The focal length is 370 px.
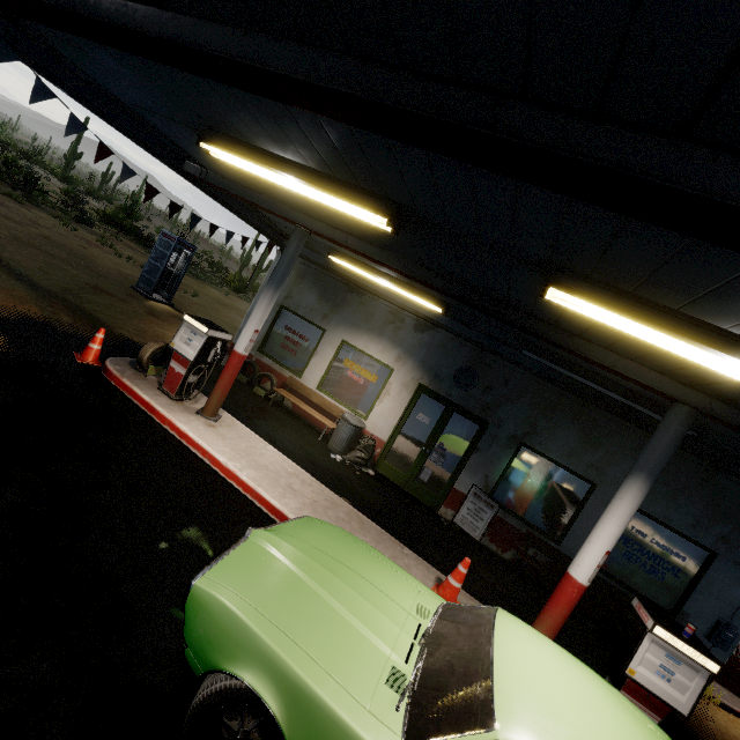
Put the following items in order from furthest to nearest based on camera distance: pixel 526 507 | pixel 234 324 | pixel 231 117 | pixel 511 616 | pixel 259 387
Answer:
1. pixel 234 324
2. pixel 259 387
3. pixel 526 507
4. pixel 231 117
5. pixel 511 616

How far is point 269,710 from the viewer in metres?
2.22

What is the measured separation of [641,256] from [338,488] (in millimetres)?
6406

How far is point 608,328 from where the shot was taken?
3990mm

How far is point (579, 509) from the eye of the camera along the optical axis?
7996 mm

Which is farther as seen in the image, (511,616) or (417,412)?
(417,412)

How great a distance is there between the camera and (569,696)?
2578 mm

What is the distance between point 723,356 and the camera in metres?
2.88

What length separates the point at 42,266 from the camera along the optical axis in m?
11.2

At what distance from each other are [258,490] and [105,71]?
5822 mm

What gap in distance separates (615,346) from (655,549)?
5819 millimetres

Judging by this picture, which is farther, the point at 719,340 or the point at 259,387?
the point at 259,387

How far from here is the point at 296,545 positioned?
11.5 ft

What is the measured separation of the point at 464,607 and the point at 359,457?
19.0ft

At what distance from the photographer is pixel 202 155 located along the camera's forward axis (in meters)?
6.24

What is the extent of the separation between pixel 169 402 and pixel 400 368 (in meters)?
5.34

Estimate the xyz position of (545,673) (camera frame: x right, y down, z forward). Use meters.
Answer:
(1.28, 2.21, 2.70)

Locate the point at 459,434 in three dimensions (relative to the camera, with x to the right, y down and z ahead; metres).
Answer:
(2.20, 1.57, 9.08)

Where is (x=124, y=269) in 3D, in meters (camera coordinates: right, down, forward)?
(-11.90, -4.84, 17.92)

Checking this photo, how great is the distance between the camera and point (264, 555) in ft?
10.5

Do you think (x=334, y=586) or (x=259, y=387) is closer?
(x=334, y=586)

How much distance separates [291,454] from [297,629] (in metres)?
5.36

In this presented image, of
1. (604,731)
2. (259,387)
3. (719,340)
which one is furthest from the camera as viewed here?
(259,387)
